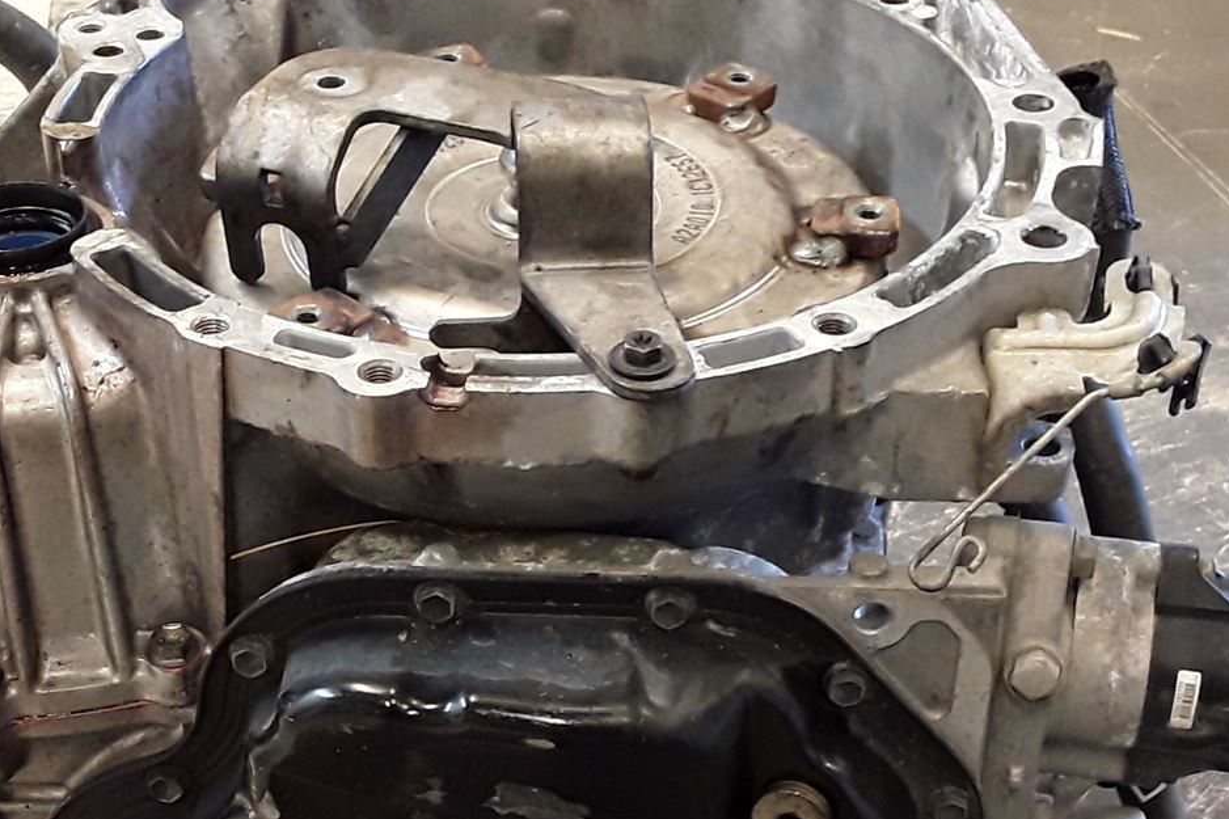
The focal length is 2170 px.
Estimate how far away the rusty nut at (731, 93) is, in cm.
91.0
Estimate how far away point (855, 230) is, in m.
0.81
